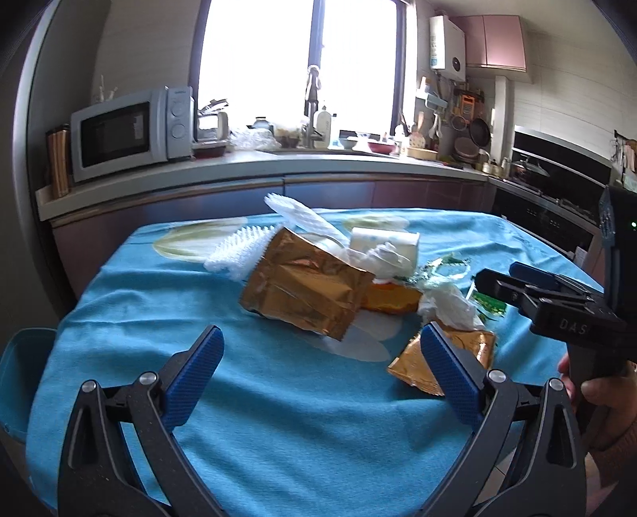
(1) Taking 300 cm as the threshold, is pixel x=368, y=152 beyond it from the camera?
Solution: no
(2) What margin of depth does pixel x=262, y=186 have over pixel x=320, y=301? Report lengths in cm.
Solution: 45.6
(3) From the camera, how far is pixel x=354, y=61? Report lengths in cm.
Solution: 124.4
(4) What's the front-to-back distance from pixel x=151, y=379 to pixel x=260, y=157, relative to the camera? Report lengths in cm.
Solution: 65.0
